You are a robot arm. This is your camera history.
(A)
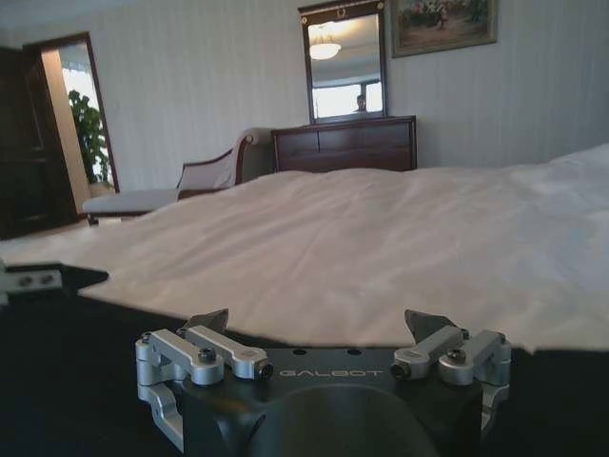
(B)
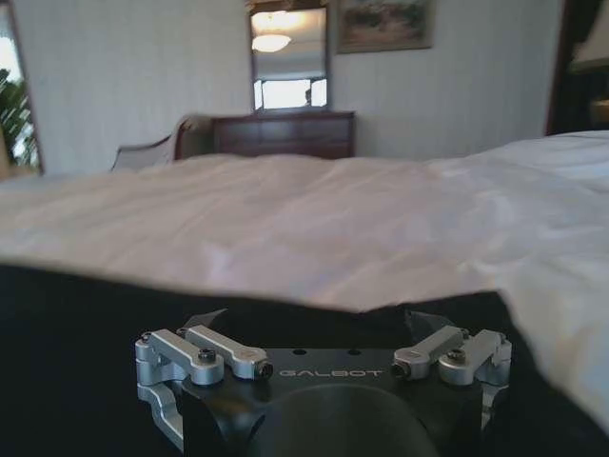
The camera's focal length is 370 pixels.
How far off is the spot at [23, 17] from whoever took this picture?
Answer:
About 11.6 feet.
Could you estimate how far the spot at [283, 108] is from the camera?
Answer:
About 11.0 feet.
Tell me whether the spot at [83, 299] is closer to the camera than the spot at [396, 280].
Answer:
Yes.
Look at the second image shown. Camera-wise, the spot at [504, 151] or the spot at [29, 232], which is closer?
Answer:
The spot at [29, 232].
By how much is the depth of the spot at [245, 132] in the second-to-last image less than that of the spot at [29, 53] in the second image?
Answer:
2.3 feet.
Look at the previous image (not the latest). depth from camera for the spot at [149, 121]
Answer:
About 12.9 feet.
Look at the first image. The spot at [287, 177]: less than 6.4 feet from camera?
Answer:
Yes.
